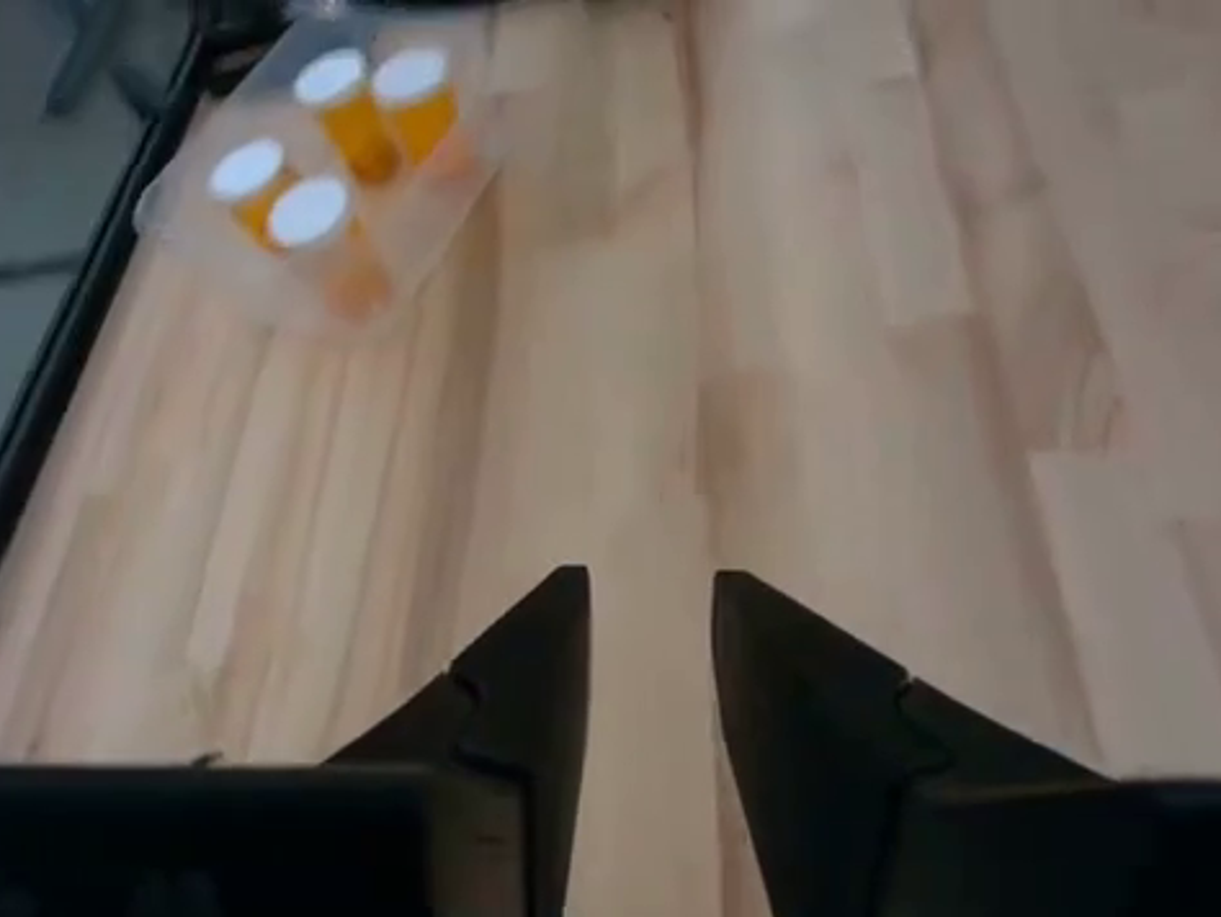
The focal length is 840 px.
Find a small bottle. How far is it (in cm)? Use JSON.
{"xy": [333, 88], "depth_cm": 49.3}
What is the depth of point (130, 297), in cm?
53.9
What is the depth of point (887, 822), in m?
0.060
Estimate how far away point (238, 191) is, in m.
0.461
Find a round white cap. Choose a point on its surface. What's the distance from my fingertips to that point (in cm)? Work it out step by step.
Where the fingertips would meet: pixel (665, 616), depth ~ 11.0 cm
Round white cap: pixel (248, 168), depth ~ 47.0 cm
Forward = object depth - fingertip depth = 47.0 - 11.0 = 36.0 cm
Right of the fingertips ~ -20.3 cm
Down from the fingertips ~ -19.0 cm
Distance = sqrt(forward**2 + right**2 + down**2) = sqrt(36.0**2 + (-20.3)**2 + (-19.0)**2) = 45.5 cm
